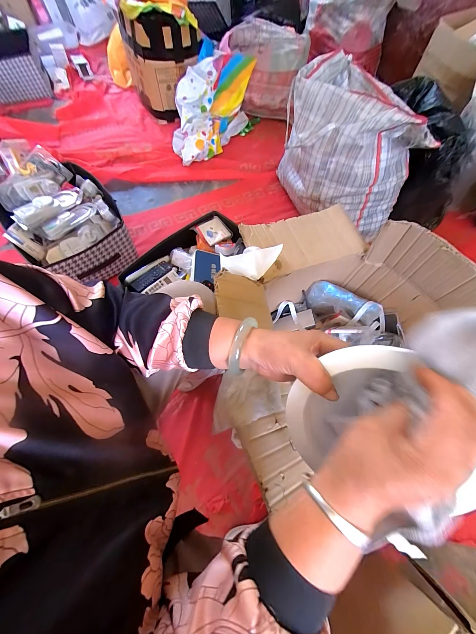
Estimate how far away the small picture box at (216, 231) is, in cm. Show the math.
Edges: (213, 216), (230, 239)
Real size ≈ 9.7 cm
Apparent size = √((230 - 213)² + (239 - 216)²) = 29 px
Focal length ≈ 250 px
Distance from the camera = focal length × real size / apparent size = 250 × 9.7 / 29 = 83.6 cm
